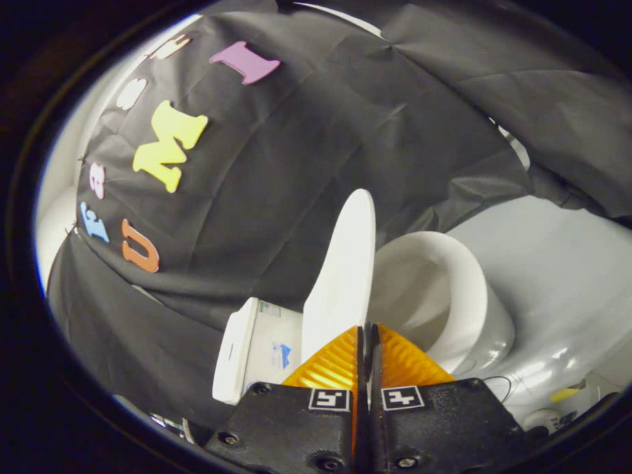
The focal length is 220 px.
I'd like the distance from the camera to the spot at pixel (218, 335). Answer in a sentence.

The depth at the spot at pixel (218, 335) is 1.227 metres.

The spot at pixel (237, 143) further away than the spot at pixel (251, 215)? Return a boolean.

false

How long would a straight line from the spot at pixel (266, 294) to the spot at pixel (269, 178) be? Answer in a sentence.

The spot at pixel (269, 178) lies at a distance from the spot at pixel (266, 294) of about 0.765 metres.

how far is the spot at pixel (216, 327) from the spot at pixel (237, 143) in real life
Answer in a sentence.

The 3D distance between the spot at pixel (237, 143) and the spot at pixel (216, 327) comes to 1.257 metres.

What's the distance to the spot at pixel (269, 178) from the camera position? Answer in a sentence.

In camera coordinates, the spot at pixel (269, 178) has a depth of 0.878 metres.

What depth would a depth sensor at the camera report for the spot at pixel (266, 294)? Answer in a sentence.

From where the picture was taken, the spot at pixel (266, 294) is about 1.261 metres away.

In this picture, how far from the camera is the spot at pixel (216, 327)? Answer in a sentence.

The camera is separated from the spot at pixel (216, 327) by 1.269 metres.

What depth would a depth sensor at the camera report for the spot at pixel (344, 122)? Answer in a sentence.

Judging by eye, the spot at pixel (344, 122) is 0.754 metres from the camera.

